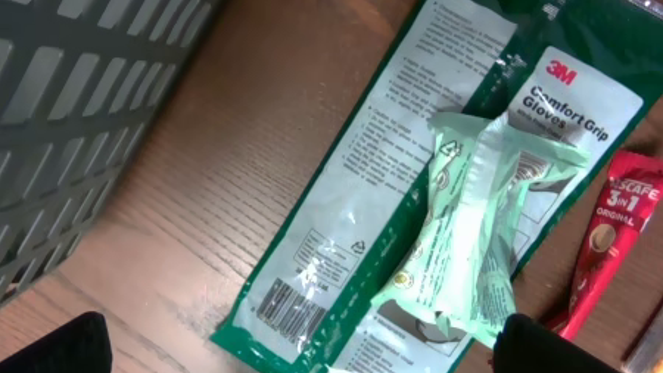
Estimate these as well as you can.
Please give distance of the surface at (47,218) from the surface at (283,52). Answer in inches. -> 6.4
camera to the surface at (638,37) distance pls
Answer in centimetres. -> 26.6
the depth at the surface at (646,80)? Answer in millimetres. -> 269
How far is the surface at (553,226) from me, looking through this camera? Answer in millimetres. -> 290
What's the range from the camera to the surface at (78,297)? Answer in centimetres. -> 32.1
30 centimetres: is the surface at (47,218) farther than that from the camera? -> no
